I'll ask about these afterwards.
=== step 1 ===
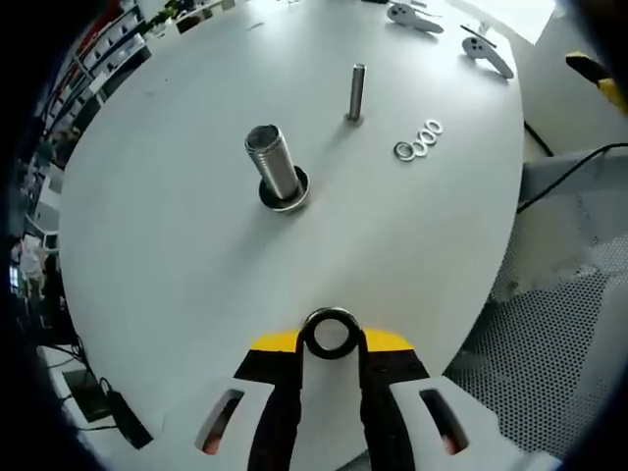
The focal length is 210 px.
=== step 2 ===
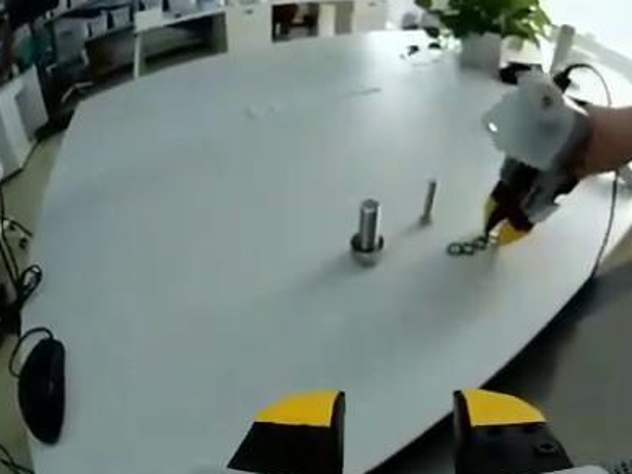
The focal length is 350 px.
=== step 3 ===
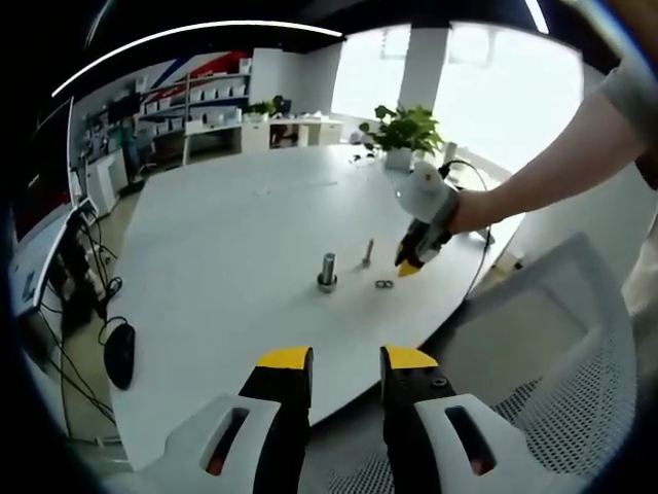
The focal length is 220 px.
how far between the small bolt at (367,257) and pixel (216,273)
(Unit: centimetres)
29.1
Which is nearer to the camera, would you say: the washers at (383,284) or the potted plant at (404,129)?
washers
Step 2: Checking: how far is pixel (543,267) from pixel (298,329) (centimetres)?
27.5
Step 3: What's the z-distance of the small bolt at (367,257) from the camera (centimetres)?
41.6
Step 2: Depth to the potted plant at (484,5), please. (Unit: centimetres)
72.0
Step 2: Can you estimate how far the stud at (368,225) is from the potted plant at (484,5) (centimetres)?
84.9
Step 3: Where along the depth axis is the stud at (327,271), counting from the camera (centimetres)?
34.0
